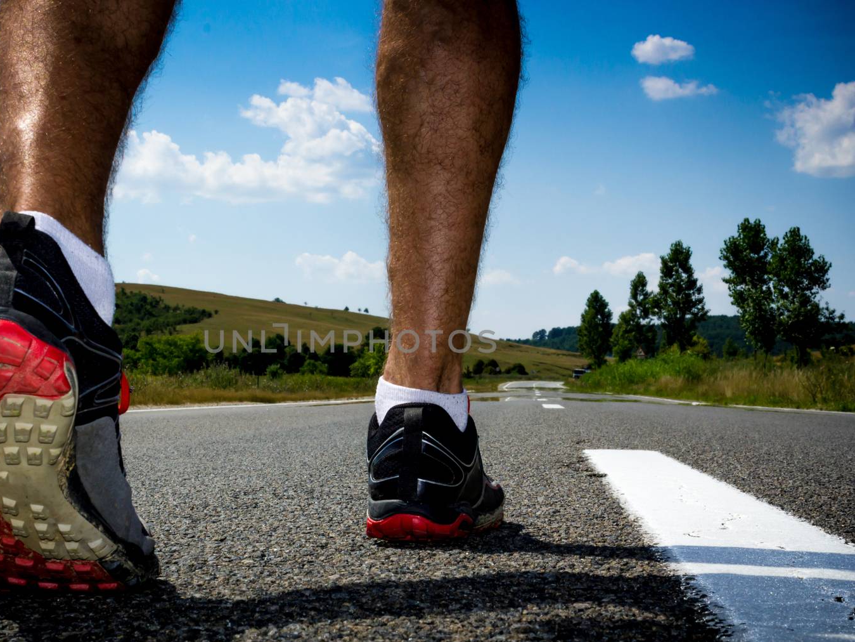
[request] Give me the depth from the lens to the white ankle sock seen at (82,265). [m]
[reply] around 0.564 m
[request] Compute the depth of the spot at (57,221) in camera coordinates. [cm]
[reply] around 55.4 cm
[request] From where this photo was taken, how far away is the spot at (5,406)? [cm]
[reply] around 49.4 cm
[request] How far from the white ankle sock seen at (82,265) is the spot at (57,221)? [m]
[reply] around 0.032 m
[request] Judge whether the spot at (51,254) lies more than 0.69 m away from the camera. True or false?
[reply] false
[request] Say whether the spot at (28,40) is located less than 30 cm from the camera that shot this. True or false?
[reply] false
